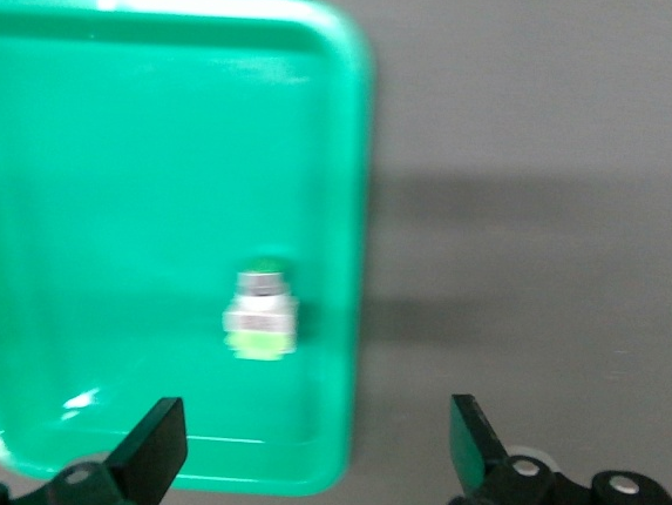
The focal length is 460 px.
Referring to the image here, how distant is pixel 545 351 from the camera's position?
12.50 inches

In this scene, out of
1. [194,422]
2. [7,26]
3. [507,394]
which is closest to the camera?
[7,26]

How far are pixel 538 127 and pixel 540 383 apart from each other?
183mm

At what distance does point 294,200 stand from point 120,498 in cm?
21.4

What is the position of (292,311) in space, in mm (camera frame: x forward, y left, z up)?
(316, 30, -41)

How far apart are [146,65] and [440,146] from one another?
18.0cm

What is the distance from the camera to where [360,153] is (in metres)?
0.251

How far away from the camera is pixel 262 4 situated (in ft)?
0.759

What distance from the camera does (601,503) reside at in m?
0.092

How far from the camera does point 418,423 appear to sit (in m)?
0.345

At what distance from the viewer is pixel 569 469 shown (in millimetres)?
352

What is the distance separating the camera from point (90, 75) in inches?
10.65

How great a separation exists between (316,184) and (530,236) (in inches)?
5.58

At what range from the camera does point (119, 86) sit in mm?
272

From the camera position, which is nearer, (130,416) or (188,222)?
(188,222)

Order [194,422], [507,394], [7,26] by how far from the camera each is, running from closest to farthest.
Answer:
[7,26], [507,394], [194,422]

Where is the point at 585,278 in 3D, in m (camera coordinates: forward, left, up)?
(0.297, -0.167, -0.018)

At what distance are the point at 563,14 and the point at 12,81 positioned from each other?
32.0 centimetres

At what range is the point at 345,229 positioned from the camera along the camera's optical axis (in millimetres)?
269

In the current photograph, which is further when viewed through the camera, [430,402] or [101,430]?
[101,430]

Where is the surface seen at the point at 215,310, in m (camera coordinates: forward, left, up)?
(0.320, 0.084, -0.041)

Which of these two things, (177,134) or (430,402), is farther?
(430,402)

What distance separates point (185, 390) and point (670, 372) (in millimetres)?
355
